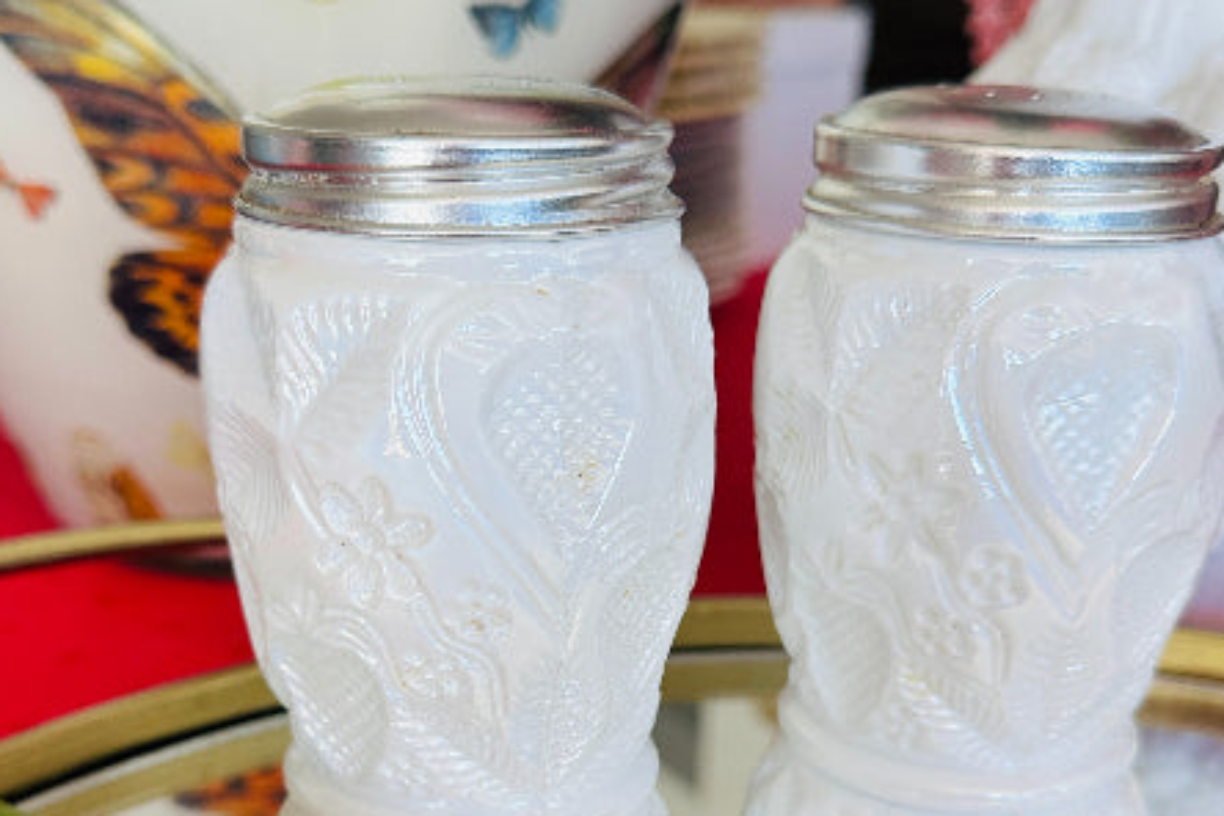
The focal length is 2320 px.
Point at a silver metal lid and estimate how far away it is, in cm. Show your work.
Location: (459, 158)
Endpoints: (243, 153), (668, 158)
Apparent size = √((668 - 243)² + (158 - 153)²) = 425 px
Physical size ≈ 4.3 cm
Distance = focal length × physical size / apparent size = 2320 × 4.3 / 425 = 23.5 cm
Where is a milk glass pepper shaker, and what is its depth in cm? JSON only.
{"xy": [461, 522], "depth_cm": 24.6}
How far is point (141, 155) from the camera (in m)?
0.34
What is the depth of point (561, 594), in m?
0.25
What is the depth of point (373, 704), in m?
0.26
